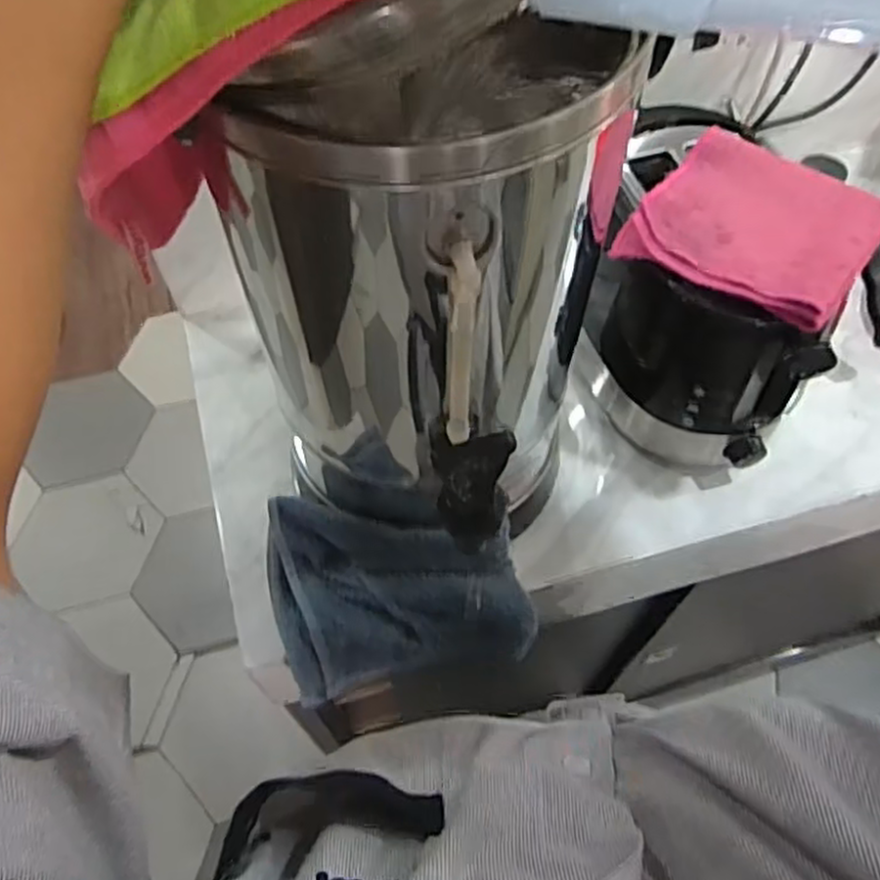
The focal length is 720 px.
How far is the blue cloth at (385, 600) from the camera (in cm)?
56.7
